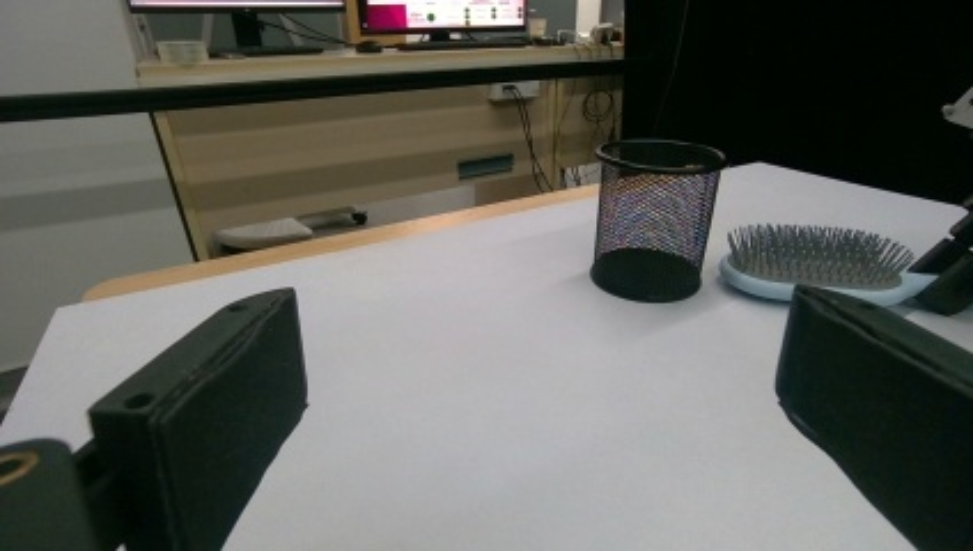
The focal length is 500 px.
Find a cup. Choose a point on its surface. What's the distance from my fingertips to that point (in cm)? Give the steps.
Where the fingertips would meet: pixel (530, 308), depth ~ 11.4 cm
Cup: pixel (655, 216), depth ~ 32.8 cm
Forward = object depth - fingertip depth = 32.8 - 11.4 = 21.4 cm
Right of the fingertips ~ 10.1 cm
Down from the fingertips ~ -4.6 cm
Straight-line distance = sqrt(forward**2 + right**2 + down**2) = sqrt(21.4**2 + 10.1**2 + (-4.6)**2) = 24.1 cm
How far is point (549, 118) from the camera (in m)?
1.715
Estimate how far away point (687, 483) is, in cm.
21.4
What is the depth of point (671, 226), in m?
0.330
